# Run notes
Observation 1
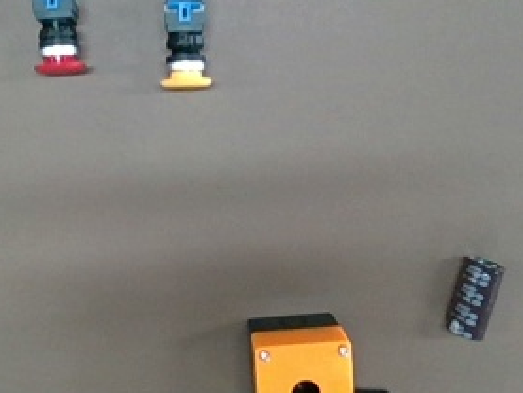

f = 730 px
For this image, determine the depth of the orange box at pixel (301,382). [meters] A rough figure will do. 0.57
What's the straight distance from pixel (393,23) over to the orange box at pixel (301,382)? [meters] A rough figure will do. 0.28
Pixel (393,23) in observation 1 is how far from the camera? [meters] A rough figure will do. 0.58
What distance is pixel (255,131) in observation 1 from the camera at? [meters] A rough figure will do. 0.58
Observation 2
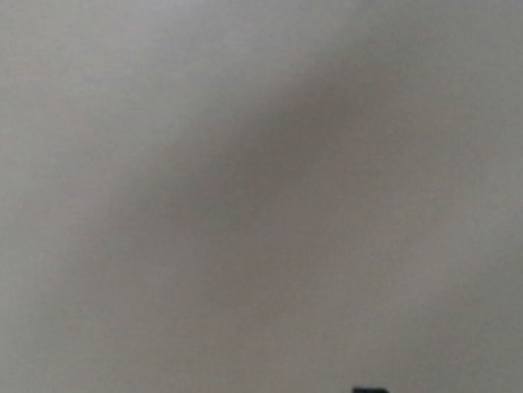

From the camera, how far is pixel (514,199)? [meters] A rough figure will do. 0.44
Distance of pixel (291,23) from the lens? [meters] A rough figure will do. 0.41
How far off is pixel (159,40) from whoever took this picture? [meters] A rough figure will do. 0.41
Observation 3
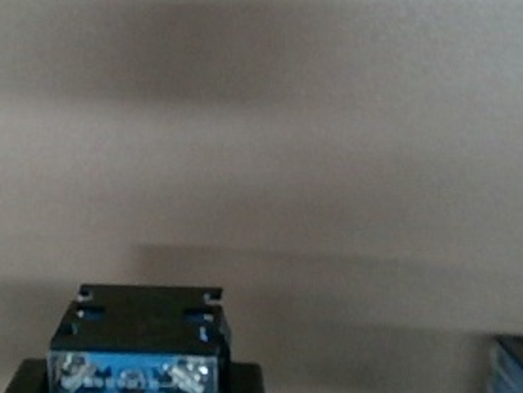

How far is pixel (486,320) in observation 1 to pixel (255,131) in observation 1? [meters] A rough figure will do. 0.23
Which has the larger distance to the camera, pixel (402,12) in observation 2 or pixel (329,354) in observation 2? pixel (329,354) in observation 2
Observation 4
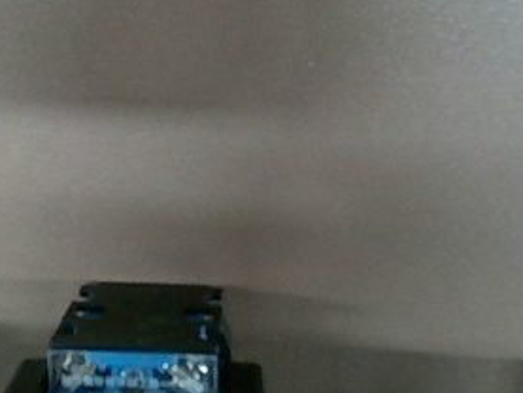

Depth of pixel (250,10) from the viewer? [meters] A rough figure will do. 0.15
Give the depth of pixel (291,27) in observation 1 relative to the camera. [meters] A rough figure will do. 0.57
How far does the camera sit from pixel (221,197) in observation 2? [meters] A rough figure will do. 0.44
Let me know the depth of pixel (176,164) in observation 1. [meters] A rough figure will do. 0.58
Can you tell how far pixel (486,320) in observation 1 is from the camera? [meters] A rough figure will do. 0.60
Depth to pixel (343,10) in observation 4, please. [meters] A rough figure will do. 0.15
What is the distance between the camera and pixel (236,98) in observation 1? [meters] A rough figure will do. 0.57
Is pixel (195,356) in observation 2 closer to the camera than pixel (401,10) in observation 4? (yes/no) no
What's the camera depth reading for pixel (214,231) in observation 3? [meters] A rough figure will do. 0.20
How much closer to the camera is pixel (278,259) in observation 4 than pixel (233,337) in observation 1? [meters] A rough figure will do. 0.45
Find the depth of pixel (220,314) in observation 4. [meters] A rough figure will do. 0.15
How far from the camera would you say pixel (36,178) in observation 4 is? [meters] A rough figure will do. 0.16
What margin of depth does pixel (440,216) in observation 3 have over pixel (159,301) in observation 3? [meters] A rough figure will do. 0.04
